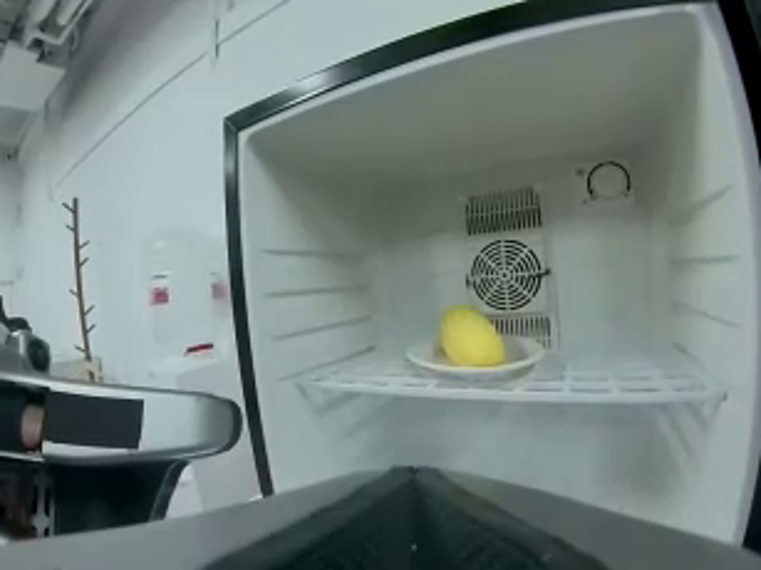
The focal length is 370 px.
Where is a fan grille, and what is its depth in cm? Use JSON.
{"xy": [509, 273], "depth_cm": 41.1}
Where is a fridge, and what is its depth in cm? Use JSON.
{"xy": [668, 182], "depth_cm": 29.9}
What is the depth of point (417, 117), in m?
0.30
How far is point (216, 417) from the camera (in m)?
0.14
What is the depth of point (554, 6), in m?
0.19
